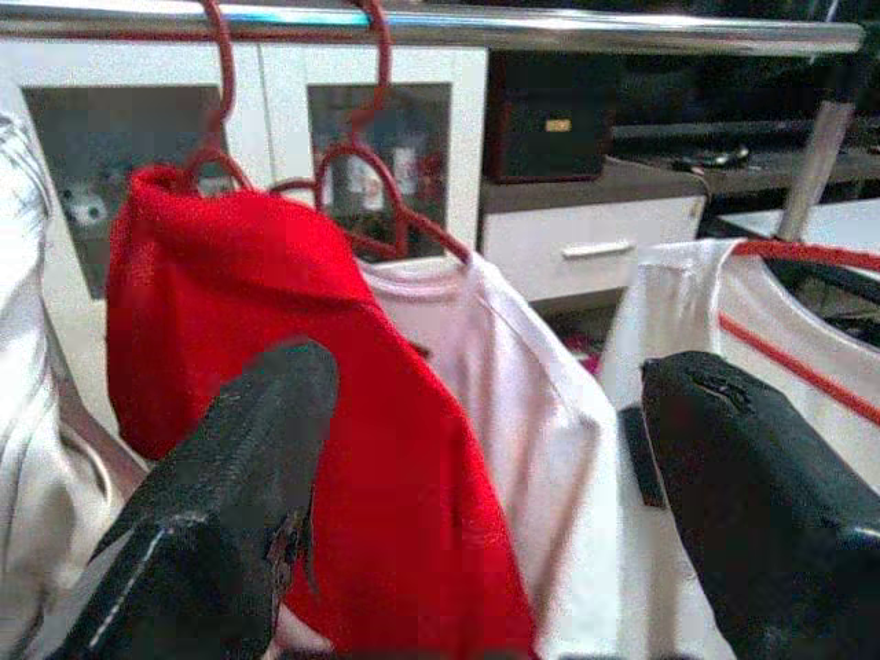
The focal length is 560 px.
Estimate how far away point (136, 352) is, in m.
0.363
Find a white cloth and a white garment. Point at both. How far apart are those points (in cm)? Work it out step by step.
White cloth: pixel (62, 498), depth ≈ 21.1 cm
White garment: pixel (542, 418), depth ≈ 29.7 cm
Difference across the image ≈ 19.7 cm
Depth difference = 29.7 - 21.1 = 8.6 cm
Total distance = sqrt(difference across the image^2 + depth difference^2) = sqrt(19.7^2 + 8.6^2) = 21.5 cm
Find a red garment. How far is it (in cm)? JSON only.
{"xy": [215, 281], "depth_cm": 30.9}
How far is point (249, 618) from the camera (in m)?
0.067
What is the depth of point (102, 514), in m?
0.213
